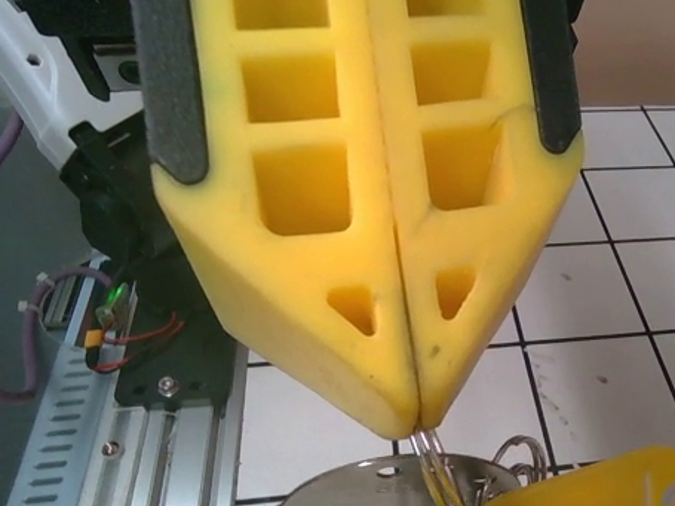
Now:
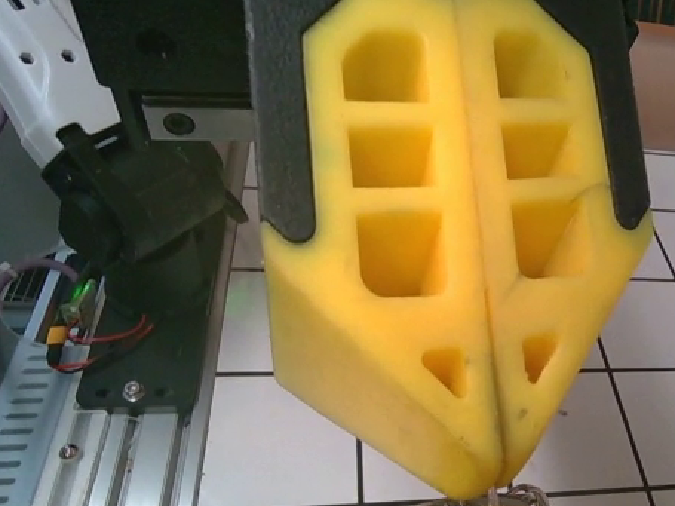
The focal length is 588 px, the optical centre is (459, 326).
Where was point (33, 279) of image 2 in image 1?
[72, 290]
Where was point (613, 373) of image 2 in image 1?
[654, 335]
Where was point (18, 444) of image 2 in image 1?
[64, 444]
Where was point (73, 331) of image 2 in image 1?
[109, 334]
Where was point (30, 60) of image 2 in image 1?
[37, 61]
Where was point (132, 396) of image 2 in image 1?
[168, 392]
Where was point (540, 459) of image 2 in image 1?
[580, 428]
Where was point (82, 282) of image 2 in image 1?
[115, 286]
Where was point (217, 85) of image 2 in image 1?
moved
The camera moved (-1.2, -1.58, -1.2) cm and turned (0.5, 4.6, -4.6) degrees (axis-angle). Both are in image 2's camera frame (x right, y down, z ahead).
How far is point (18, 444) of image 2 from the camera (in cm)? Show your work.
Match in image 1: (64, 444)
Lens distortion: small
With the camera's turn undone = (64, 444) rotated by (-0.5, -4.6, 4.6) degrees = (-18, 421)
Disparity in x = -18 − 18 = -36 px
Pixels from centre = -18 − 459 = -477 px
Depth = (focal length × move right − pixels from centre × move ahead) / disparity = (588 × (-1.2) − (-477) × (-1.2)) / (-36) = (-705.6 − 572.4) / (-36) = -1278 / (-36) = 35.5 cm
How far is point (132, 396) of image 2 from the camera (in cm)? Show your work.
Match in image 1: (168, 392)
Lens distortion: small
With the camera's turn undone = (168, 392) rotated by (-0.5, -4.6, 4.6) degrees = (102, 374)
Disparity in x = 102 − 132 = -30 px
Pixels from centre = 102 − 459 = -357 px
Depth = (focal length × move right − pixels from centre × move ahead) / disparity = (588 × (-1.2) − (-357) × (-1.2)) / (-30) = (-705.6 − 428.4) / (-30) = -1134 / (-30) = 37.8 cm
